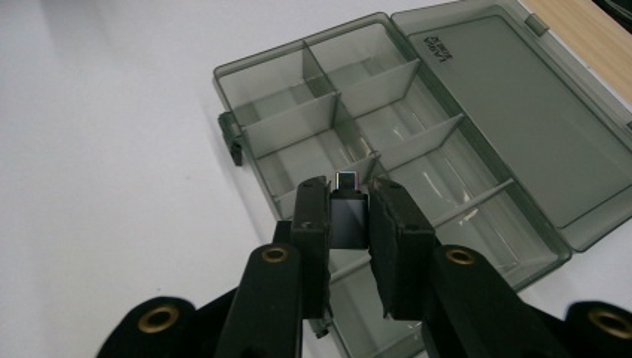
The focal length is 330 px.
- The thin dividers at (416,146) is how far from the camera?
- The depth is 20.9 cm.
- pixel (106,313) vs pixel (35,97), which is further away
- Pixel (35,97) lies farther out.
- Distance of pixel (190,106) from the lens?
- Roughly 24.6 cm.
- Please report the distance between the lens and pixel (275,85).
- 24.2 cm, roughly.
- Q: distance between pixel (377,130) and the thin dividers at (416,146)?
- The distance is about 4.1 cm.
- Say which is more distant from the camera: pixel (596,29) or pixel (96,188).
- Probably pixel (596,29).
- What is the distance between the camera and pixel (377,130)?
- 24.1 cm.
